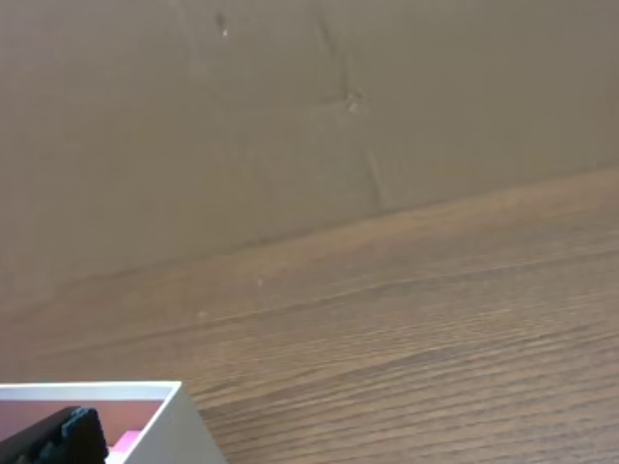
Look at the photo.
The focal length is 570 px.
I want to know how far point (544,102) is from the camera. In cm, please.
54.2 cm
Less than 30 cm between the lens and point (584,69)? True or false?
false
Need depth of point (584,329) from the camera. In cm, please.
36.4 cm
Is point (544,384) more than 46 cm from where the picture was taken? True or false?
false
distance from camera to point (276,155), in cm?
62.6 cm
